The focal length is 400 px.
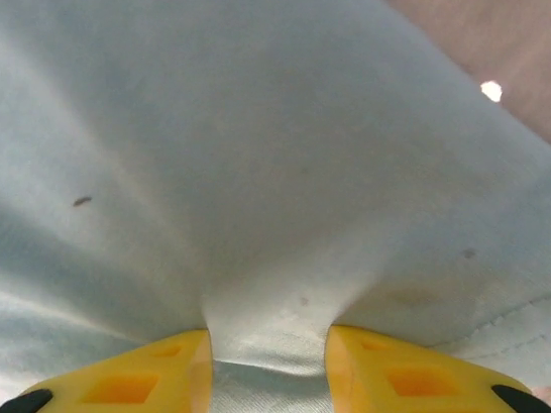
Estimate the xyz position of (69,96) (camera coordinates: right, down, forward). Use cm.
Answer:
(-3.4, -1.8, 6.3)

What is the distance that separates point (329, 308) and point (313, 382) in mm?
26

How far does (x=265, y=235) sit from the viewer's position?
0.259ft

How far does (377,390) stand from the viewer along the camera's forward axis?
0.064 m

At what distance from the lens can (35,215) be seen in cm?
8.1

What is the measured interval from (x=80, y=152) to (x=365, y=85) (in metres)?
0.051

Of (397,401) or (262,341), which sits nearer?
(397,401)

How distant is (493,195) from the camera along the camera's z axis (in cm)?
7.1

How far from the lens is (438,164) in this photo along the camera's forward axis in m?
0.069

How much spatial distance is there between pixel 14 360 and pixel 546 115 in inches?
5.27

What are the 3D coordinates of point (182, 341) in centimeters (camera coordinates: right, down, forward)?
(-2.0, 2.9, 8.4)

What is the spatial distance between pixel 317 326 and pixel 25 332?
7.5cm

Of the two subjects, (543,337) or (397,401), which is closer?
(397,401)

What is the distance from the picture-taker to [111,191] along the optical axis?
0.248ft

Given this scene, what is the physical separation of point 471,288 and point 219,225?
53 mm

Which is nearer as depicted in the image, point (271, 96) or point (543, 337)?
point (271, 96)

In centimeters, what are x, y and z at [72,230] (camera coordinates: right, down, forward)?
(-4.3, 0.5, 8.2)

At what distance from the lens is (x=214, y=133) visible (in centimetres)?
6.5

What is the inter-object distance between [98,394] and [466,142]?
76mm

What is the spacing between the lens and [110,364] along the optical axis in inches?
2.91

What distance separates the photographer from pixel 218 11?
0.054m
